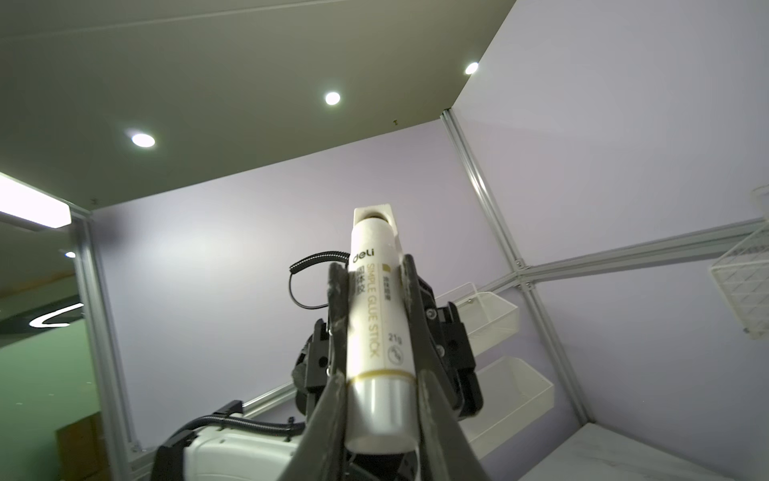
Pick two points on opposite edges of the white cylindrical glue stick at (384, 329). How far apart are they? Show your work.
Real size ≈ 2.2 cm
Endpoints: (348, 329), (408, 329)
Apparent size = 408 - 348 = 60 px
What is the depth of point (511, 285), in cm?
82.5
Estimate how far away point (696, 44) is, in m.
0.373
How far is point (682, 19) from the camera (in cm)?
37.7
